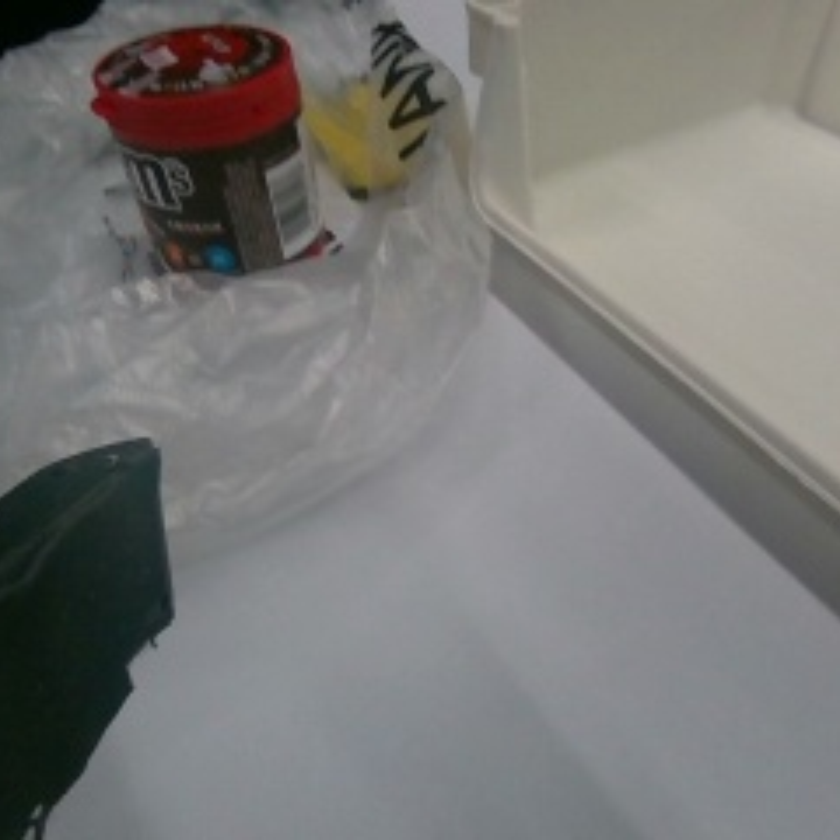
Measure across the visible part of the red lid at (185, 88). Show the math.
True size ≈ 6.2 cm
Edge pixels: (95, 99), (297, 75)
Apparent size = √((297 − 95)² + (99 − 75)²) = 203 px
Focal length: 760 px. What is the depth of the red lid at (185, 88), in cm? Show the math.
Depth = focal length × true size ÷ apparent size = 760 × 6.2 ÷ 203 = 23.2 cm
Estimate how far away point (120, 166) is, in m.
0.342
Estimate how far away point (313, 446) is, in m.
0.179
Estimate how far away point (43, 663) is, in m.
0.063
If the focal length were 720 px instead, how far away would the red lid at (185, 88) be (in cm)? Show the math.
Depth = focal length × true size ÷ apparent size = 720 × 6.2 ÷ 203 = 22.0 cm
